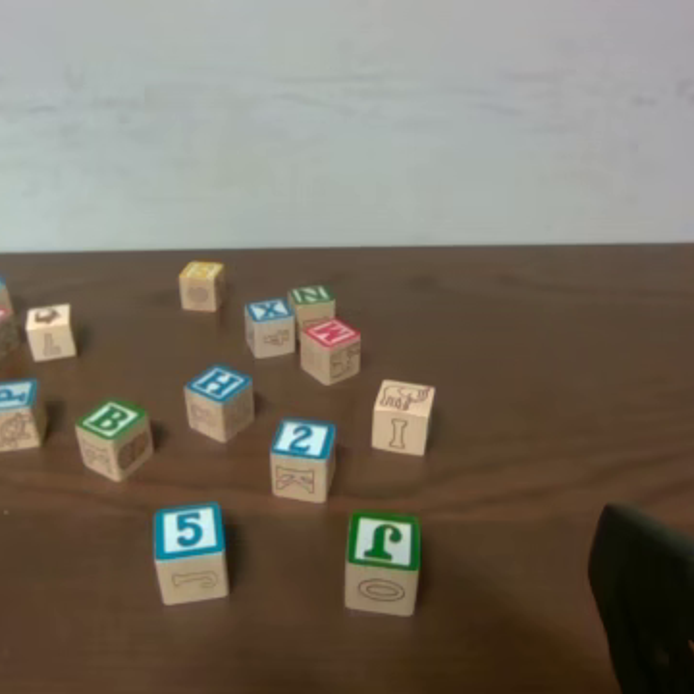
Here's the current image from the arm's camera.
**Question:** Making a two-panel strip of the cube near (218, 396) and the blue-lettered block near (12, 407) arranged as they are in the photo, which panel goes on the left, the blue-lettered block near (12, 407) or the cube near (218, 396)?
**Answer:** the blue-lettered block

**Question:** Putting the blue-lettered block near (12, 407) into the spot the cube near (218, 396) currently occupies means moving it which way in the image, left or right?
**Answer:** right

